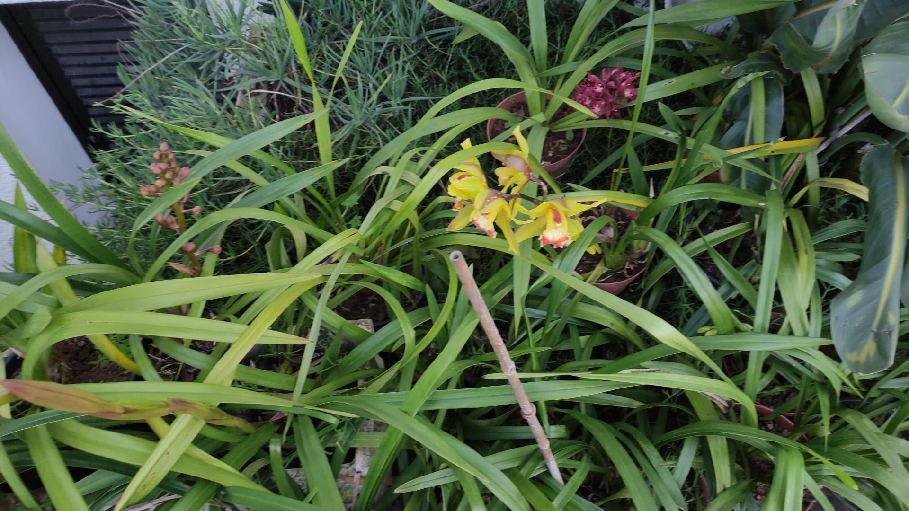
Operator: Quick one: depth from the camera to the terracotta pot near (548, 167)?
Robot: 82 centimeters
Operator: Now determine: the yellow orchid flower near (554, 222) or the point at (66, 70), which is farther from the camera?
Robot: the point at (66, 70)
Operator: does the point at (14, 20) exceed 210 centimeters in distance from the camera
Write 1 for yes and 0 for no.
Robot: 0
